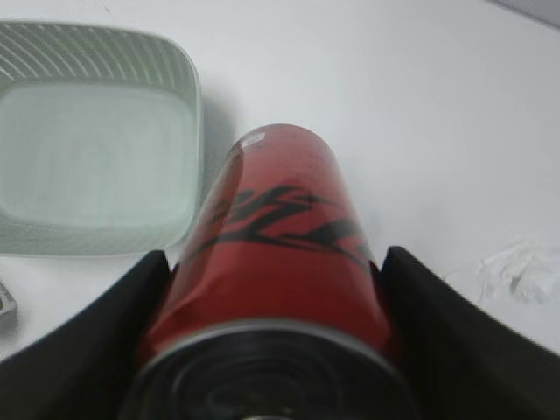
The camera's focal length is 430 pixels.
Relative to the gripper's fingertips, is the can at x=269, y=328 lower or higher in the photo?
lower
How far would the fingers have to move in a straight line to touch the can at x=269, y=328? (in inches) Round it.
2 inches
